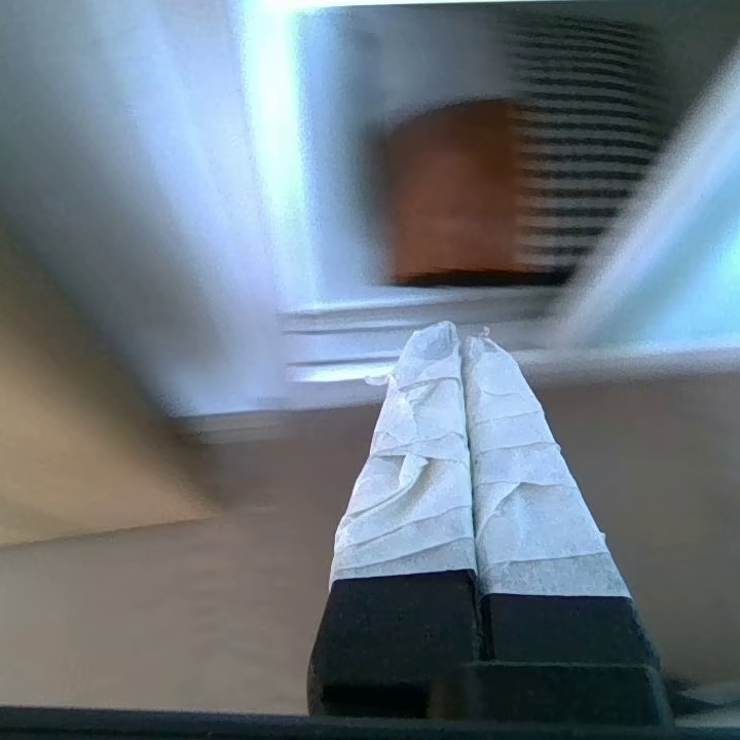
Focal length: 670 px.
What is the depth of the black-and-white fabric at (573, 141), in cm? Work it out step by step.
Physical size ≈ 17.5 cm
Endpoints: (521, 144), (662, 136)
Size in pixels = sqrt((662 - 521)^2 + (144 - 136)^2) = 141 px
Distance from the camera = focal length * physical size / size in pixels = 670 * 17.5 / 141 = 83.2 cm
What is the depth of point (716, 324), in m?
0.75
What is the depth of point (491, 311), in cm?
82.3
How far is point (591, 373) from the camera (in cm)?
86.9
